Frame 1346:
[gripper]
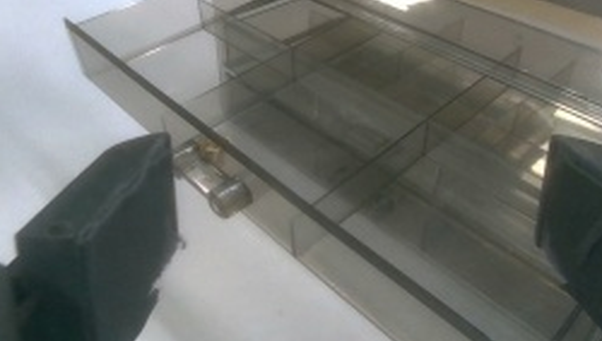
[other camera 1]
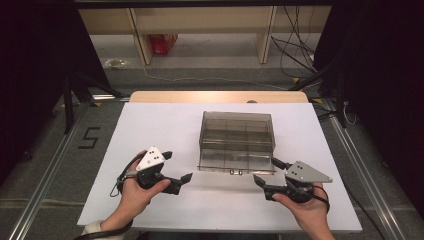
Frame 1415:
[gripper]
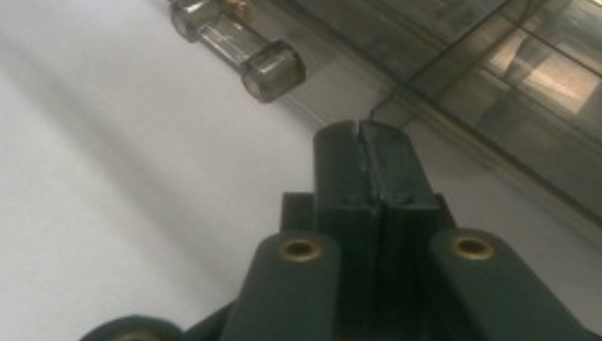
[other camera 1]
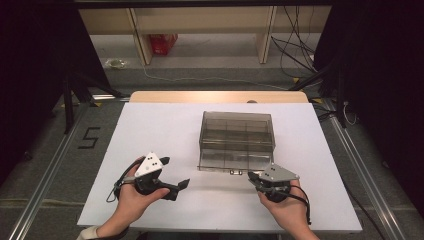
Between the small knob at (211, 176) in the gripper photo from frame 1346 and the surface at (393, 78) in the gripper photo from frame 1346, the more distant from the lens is the surface at (393, 78) in the gripper photo from frame 1346.
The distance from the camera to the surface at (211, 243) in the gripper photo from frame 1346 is 26 cm.
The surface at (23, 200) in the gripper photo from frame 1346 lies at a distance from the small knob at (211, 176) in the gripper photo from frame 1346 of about 16 cm.
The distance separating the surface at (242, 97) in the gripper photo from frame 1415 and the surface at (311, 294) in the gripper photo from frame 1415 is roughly 16 cm.
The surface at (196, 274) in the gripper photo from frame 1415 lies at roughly 17 cm from the camera.
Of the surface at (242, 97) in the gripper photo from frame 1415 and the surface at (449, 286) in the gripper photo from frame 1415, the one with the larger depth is the surface at (242, 97) in the gripper photo from frame 1415.
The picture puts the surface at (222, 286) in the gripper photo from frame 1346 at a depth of 24 cm.
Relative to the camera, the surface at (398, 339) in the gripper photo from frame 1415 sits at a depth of 8 cm.
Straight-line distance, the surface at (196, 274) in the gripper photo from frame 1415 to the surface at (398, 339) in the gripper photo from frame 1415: 10 cm.
